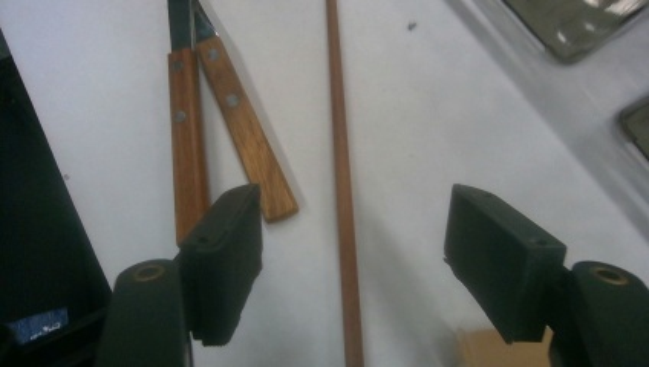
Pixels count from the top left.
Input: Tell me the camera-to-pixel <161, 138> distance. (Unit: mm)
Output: In camera coordinates, pixel <161, 138> has a depth of 168 mm.
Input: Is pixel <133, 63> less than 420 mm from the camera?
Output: yes
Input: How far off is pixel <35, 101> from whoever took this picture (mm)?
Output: From where the picture was taken, pixel <35, 101> is about 177 mm away.
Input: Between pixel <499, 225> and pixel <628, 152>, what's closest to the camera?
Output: Measured from the camera, the closer of pixel <499, 225> and pixel <628, 152> is pixel <499, 225>.
